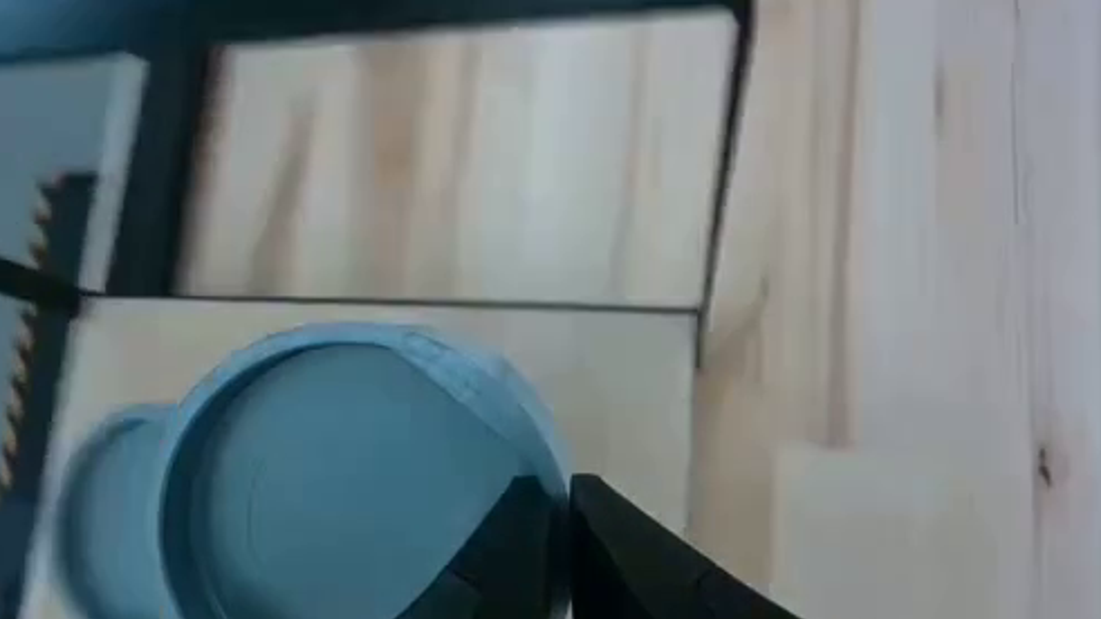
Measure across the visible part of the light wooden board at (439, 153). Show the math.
True size ≈ 20.5 cm
Edge pixels: (203, 148), (717, 160)
Apparent size = √((717 − 203)² + (160 − 148)²) = 514 px
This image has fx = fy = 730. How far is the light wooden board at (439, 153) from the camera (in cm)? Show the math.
Distance = focal length × true size / apparent size = 730 × 20.5 / 514 = 29.1 cm
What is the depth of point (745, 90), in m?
0.248
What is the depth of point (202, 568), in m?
0.123
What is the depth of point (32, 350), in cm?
29.4
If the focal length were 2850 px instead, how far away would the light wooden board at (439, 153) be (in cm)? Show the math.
Distance = focal length × true size / apparent size = 2850 × 20.5 / 514 = 113.7 cm
